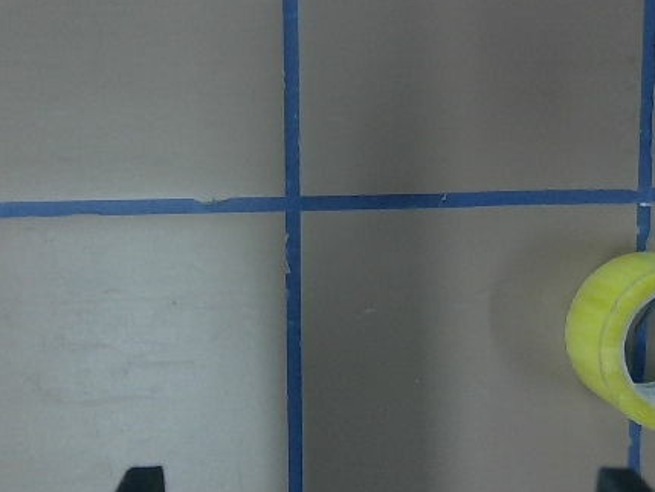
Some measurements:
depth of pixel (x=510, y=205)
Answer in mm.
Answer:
480
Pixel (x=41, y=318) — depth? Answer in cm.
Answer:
46.1
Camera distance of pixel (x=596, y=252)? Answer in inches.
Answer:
19.3
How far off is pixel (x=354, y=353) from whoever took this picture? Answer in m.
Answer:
0.482
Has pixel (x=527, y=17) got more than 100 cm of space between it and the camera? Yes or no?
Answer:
no
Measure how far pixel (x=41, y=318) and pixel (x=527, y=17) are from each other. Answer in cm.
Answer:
37.5
